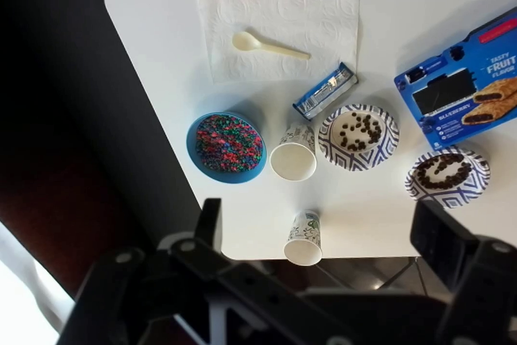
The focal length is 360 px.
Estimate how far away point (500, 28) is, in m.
0.526
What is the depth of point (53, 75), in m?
1.187
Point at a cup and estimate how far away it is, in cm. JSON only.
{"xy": [301, 248], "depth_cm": 84.6}
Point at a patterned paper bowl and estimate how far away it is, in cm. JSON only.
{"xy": [353, 159], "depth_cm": 73.7}
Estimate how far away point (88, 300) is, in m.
0.090
